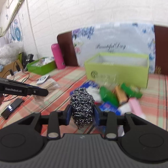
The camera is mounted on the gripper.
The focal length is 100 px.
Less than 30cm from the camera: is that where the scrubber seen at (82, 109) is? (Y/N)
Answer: Y.
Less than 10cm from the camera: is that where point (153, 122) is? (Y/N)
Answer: N.
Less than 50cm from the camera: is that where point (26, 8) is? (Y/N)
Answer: N.
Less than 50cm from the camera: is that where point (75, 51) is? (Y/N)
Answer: N.
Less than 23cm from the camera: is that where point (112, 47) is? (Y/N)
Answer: N.
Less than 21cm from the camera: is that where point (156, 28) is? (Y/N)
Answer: N.
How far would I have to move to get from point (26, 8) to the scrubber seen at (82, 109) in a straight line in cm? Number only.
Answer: 118.0
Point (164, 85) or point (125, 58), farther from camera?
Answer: point (125, 58)
